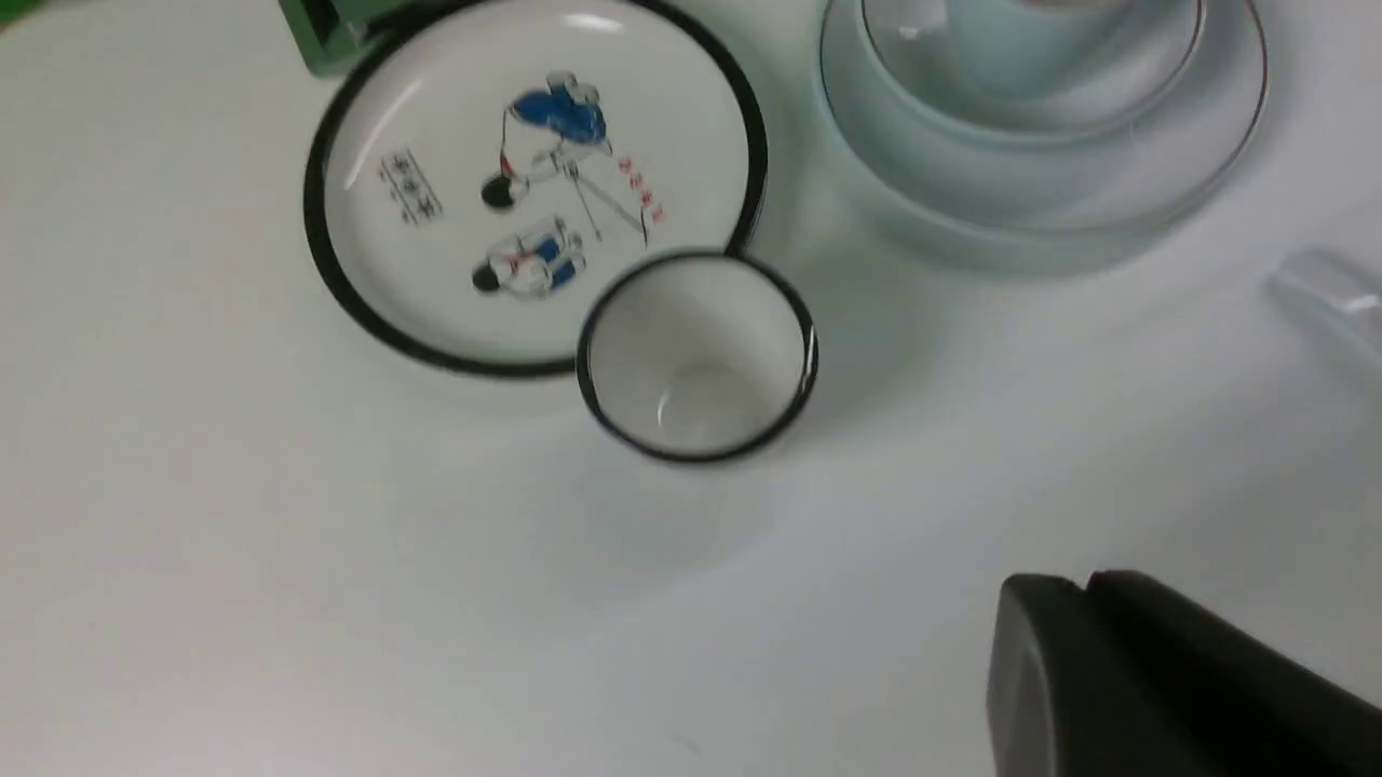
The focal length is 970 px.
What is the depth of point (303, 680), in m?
0.364
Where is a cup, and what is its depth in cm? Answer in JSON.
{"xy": [698, 332], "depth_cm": 34.6}
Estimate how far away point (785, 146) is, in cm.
41.6
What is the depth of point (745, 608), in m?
0.359
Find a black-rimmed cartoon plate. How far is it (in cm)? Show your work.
Pixel: (540, 149)
Edges: (342, 304), (711, 37)
Apparent size = sqrt((711 - 342)^2 + (304 - 37)^2) = 455 px
Real size: about 18.7 cm
Depth = focal length * real size / apparent size = 970 * 18.7 / 455 = 39.9 cm
